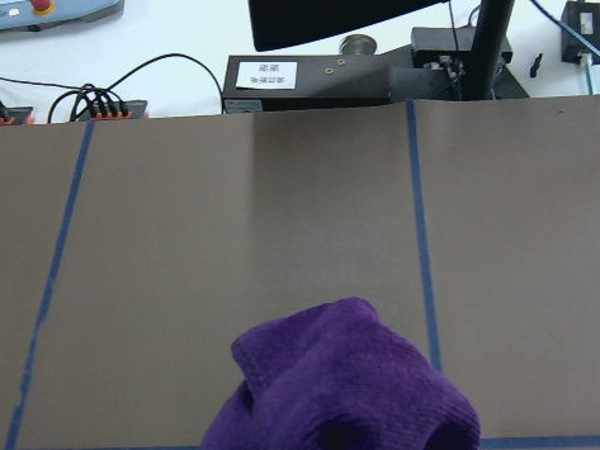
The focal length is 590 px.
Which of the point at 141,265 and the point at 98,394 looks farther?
the point at 141,265

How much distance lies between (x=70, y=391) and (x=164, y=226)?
198 mm

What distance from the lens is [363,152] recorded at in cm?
69.9

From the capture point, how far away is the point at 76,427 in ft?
1.83

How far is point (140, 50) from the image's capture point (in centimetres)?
95.1

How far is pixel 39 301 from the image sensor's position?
0.63m

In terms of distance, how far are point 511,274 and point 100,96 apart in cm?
61.8

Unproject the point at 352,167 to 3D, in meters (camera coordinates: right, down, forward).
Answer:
(0.061, -0.067, 0.689)

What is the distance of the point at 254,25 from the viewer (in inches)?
27.51

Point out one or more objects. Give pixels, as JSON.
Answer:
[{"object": "bunched purple cloth", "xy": [338, 427]}]

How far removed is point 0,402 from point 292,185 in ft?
1.23

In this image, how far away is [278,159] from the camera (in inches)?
27.72

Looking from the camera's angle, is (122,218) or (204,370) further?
(122,218)

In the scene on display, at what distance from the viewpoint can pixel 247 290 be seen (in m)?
0.62

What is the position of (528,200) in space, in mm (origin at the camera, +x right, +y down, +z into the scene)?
(254, -27, 648)

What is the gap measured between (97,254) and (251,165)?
7.97 inches

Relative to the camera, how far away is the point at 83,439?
0.55 meters

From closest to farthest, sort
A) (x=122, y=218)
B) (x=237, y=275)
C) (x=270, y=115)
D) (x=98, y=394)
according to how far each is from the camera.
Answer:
(x=98, y=394) → (x=237, y=275) → (x=122, y=218) → (x=270, y=115)
